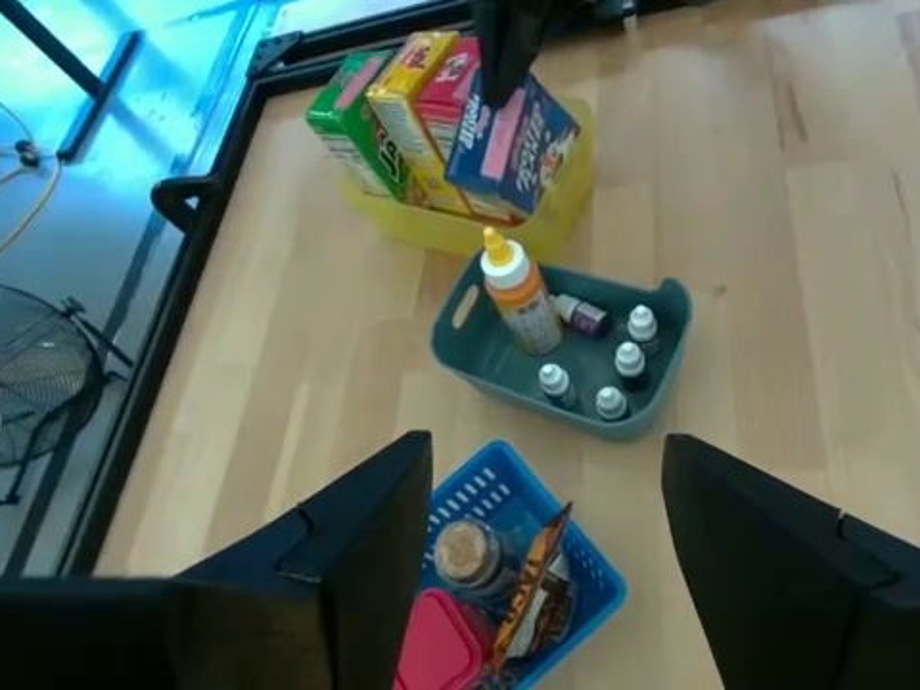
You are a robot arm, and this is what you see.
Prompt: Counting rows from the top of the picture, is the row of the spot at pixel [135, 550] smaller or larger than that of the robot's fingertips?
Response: Larger

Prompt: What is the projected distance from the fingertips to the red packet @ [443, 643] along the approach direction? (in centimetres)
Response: Roughly 13.2cm

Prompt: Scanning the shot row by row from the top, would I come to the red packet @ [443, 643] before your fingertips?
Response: No

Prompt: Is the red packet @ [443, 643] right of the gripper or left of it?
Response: Left

